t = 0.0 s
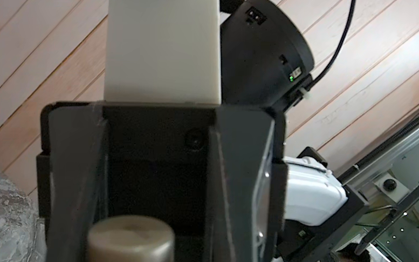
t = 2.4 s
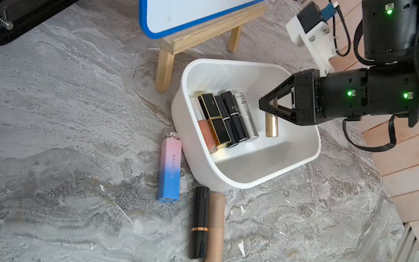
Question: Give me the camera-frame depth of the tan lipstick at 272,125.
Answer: Approximately 14.0 inches.

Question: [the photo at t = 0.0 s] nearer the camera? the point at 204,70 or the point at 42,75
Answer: The point at 204,70.

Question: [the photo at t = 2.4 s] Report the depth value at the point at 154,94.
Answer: Approximately 13.4 inches.

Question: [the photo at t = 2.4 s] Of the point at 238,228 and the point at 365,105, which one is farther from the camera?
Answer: The point at 238,228.

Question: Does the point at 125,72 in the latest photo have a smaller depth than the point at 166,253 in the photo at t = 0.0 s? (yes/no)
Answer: No.

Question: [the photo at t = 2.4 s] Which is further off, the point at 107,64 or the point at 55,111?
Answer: The point at 107,64.

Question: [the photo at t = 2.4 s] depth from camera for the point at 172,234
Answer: Approximately 10.9 inches.

